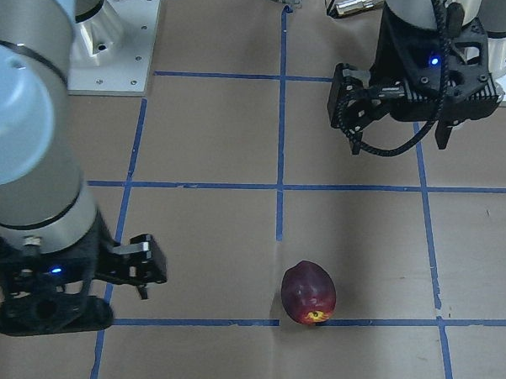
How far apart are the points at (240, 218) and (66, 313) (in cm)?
50.1
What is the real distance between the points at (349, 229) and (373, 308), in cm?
14.1
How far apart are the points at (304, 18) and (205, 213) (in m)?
0.48
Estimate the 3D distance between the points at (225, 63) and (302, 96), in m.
0.16
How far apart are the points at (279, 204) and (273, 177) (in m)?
0.06
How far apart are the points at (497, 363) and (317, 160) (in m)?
0.44
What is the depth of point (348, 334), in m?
0.85
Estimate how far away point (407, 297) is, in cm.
88.4
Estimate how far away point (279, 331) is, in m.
0.85
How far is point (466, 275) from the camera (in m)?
0.91
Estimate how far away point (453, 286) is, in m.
0.90
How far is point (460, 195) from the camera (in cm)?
98.4
